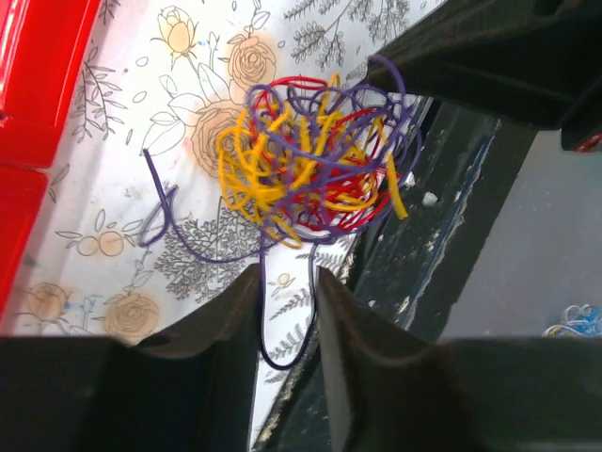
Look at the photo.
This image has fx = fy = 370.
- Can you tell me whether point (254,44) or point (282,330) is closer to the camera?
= point (254,44)
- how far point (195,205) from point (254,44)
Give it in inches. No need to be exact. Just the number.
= 3
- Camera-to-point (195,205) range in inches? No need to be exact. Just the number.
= 8
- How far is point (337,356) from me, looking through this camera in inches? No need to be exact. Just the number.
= 3
